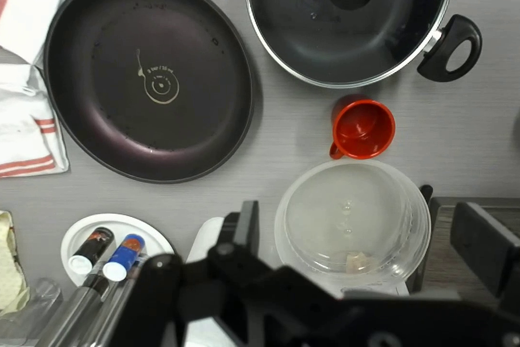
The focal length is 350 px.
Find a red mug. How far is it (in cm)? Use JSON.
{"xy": [364, 129], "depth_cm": 59.9}
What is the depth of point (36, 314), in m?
0.724
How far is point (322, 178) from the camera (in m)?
0.625
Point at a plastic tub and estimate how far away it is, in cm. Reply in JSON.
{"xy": [347, 212], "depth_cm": 65.6}
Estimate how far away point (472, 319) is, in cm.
8.9
